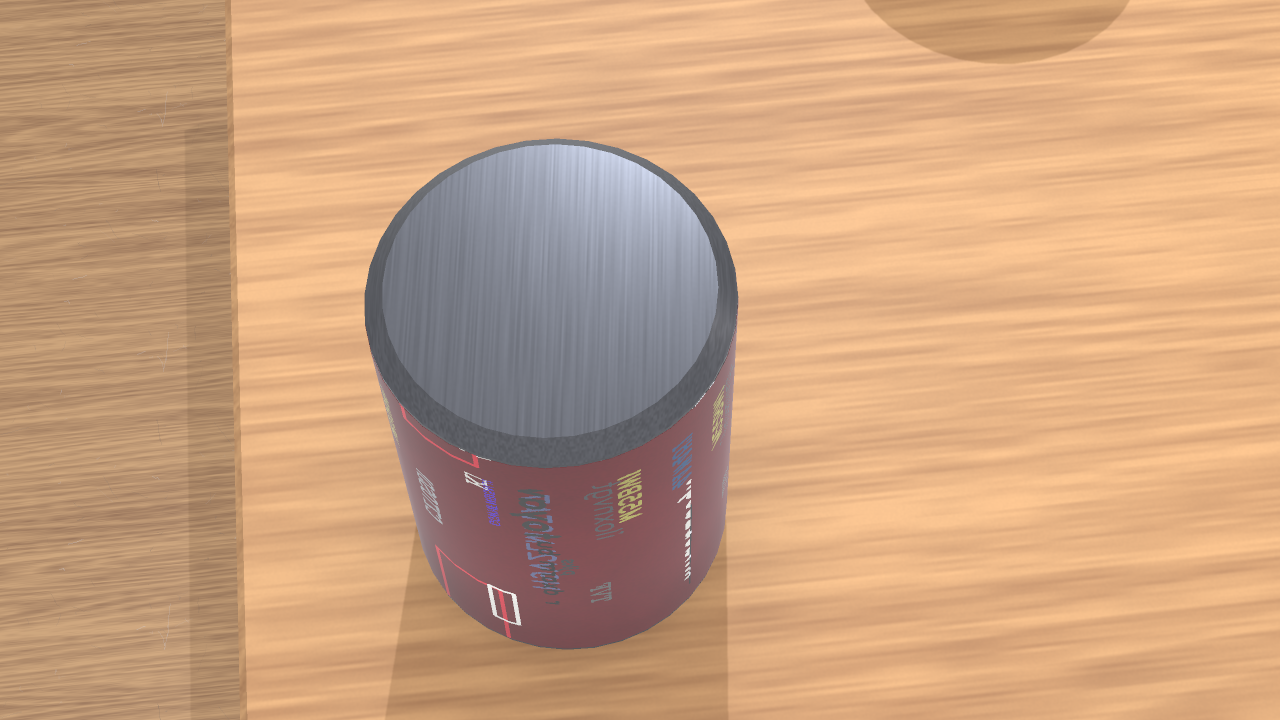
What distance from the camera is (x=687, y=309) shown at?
1.384 ft

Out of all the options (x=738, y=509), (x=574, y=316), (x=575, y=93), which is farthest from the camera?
(x=575, y=93)

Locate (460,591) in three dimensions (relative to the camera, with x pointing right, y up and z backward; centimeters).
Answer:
(-4.1, -5.3, -49.4)

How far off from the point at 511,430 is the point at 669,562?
79 mm

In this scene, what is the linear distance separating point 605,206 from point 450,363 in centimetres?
4.6

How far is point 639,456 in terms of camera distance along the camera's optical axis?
0.42 metres

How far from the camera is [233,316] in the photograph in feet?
1.80

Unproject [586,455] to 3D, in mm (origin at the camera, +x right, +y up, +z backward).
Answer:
(-10, -18, -411)

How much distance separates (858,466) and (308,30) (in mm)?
194

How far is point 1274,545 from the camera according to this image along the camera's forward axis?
0.52 meters

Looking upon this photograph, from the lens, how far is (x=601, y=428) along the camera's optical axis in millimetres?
410

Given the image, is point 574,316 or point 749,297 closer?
point 574,316

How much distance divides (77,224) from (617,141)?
956 millimetres

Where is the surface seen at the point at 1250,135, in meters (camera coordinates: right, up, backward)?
(0.160, 0.059, -0.569)

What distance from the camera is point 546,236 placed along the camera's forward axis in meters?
0.43

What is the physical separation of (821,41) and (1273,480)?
0.17m

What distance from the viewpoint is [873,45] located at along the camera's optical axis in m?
0.58

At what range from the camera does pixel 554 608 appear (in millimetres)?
478

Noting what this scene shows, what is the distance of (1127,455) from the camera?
527 mm

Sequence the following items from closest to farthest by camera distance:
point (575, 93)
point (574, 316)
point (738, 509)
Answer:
point (574, 316) < point (738, 509) < point (575, 93)

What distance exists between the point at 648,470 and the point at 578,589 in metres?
0.05

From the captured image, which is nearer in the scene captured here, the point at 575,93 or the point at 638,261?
the point at 638,261
